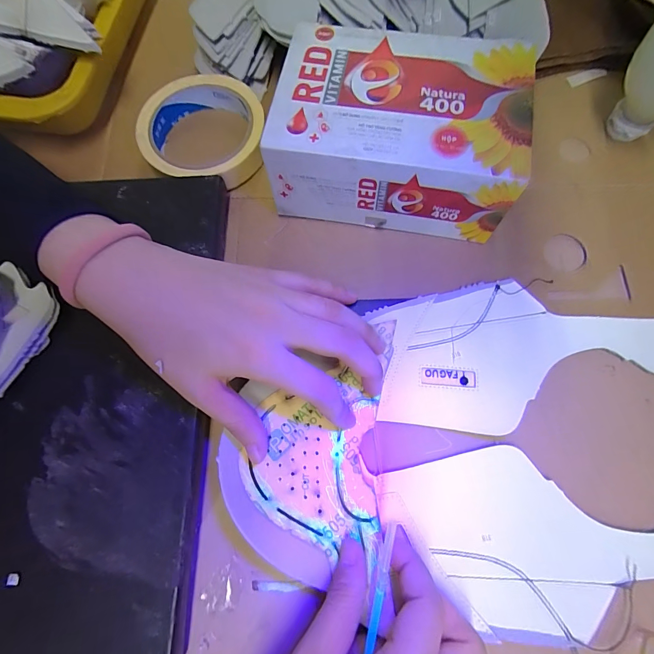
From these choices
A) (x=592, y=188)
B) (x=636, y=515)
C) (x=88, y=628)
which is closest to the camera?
(x=88, y=628)

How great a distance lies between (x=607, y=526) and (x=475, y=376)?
0.361 ft

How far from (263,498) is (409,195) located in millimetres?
209

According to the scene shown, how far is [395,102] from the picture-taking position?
0.215m

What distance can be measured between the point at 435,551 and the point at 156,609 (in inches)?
6.12

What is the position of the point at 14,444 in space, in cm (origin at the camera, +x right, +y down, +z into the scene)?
(-19.1, 7.2, 21.4)

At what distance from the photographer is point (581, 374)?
0.230 m

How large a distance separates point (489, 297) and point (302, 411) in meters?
0.150

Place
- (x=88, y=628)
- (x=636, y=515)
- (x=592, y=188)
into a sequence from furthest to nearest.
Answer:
(x=592, y=188)
(x=636, y=515)
(x=88, y=628)

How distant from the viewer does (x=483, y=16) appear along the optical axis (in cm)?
25.3

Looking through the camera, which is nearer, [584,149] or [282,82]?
[282,82]

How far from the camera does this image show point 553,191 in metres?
0.269

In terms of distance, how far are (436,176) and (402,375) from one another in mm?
124

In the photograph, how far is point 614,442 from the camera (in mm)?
221

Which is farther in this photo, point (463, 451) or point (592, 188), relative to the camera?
point (592, 188)

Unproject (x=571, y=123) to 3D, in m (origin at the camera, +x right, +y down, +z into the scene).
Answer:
(0.201, -0.168, 0.289)

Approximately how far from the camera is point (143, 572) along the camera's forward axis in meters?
0.189

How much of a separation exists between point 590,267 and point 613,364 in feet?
0.234

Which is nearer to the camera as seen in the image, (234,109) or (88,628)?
(88,628)

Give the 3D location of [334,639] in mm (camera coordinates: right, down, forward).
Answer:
(4, 143, 160)

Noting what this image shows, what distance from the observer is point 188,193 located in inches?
10.12

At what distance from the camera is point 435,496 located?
0.212m

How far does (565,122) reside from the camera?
0.289 metres
